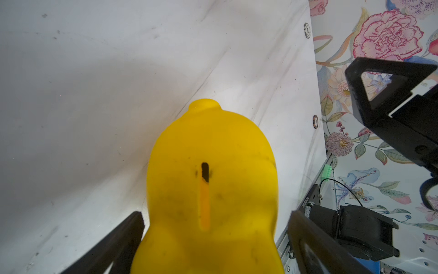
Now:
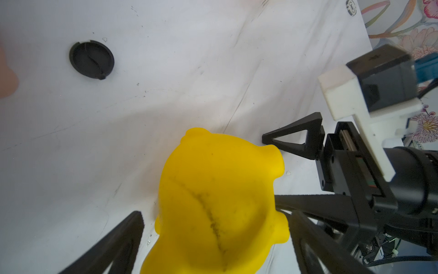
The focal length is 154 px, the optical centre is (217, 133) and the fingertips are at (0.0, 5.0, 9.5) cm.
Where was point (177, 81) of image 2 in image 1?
[118, 34]
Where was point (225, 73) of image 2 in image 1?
[186, 47]
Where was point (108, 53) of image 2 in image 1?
out of view
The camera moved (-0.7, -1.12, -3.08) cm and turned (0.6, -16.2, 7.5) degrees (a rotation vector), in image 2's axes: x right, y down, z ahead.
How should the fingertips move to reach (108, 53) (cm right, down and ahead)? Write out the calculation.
In image 1: out of view, so can't triangulate
Estimated depth ≈ 15.6 cm
Right of the camera ≈ -11.0 cm
Down from the camera ≈ -7.6 cm
From the fingertips = (right, down, depth) - fingertips = (-11.0, -7.6, 15.6) - (0.0, 5.0, 9.5) = (-11.0, -12.6, 6.1) cm
Would closing now pinch that exact spot? no
